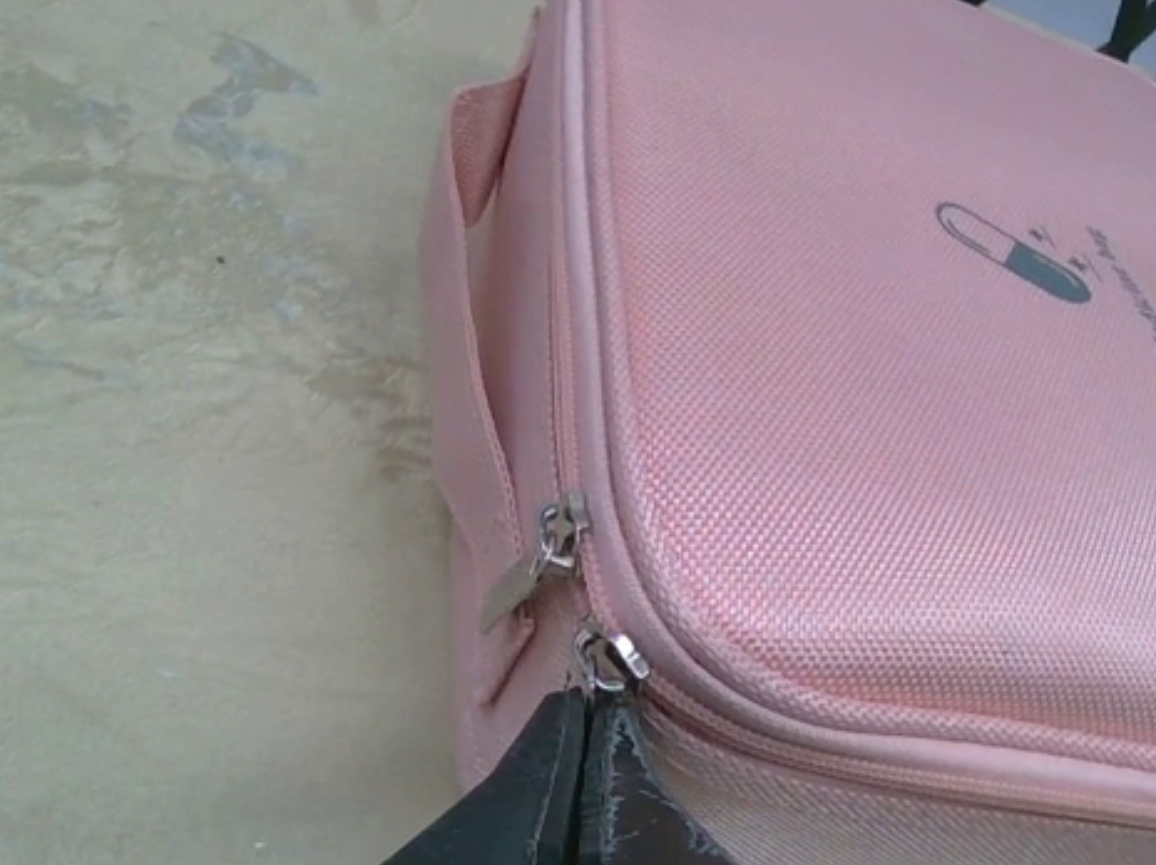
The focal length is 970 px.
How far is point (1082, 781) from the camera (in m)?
0.156
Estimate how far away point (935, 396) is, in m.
0.179
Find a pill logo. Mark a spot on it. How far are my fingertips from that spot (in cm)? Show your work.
Where the fingertips would meet: at (586, 727), depth ≈ 14.8 cm
Pill logo: at (985, 237), depth ≈ 21.7 cm
Forward = object depth - fingertip depth = 21.7 - 14.8 = 6.9 cm
Right of the fingertips ≈ 8.6 cm
Down from the fingertips ≈ -9.9 cm
Distance = √(forward² + right² + down²) = √(6.9² + 8.6² + (-9.9)²) = 14.8 cm
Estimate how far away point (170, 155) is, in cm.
26.7
